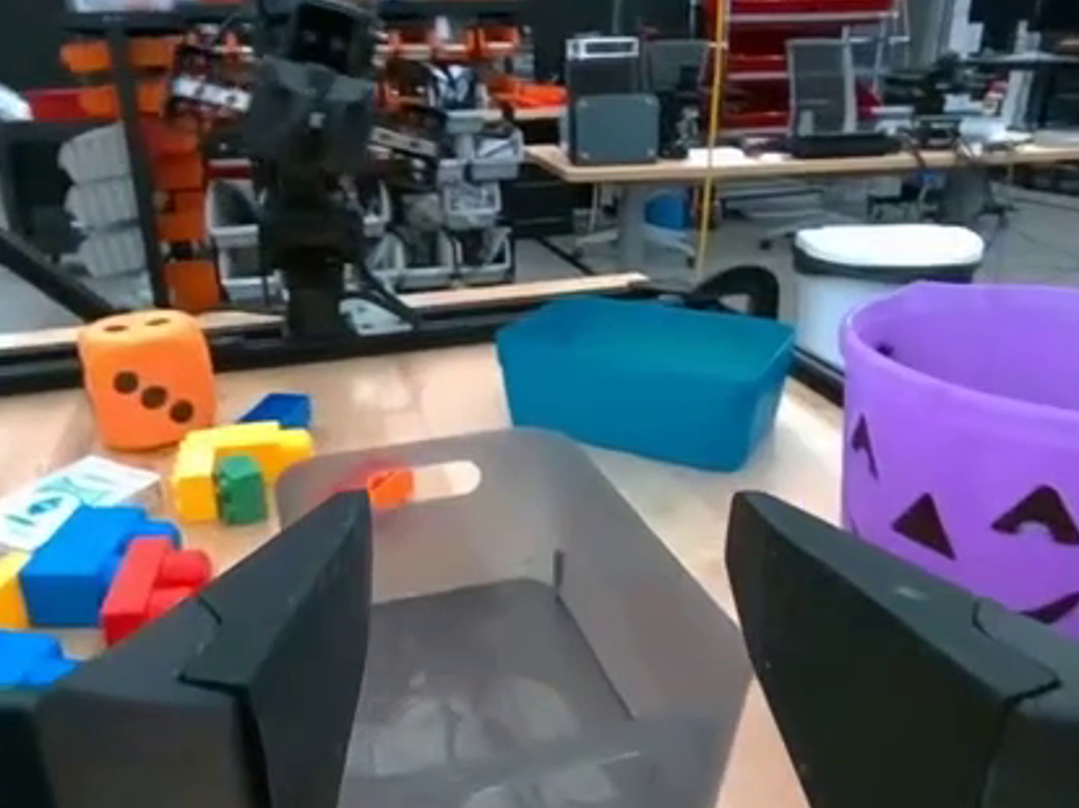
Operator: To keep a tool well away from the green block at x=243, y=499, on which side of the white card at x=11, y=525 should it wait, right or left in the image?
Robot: left
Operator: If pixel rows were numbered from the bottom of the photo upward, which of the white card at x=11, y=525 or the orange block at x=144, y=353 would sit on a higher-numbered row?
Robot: the orange block
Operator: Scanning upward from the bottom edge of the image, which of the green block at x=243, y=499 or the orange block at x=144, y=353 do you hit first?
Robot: the green block
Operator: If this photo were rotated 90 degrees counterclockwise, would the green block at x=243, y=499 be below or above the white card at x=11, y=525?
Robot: above
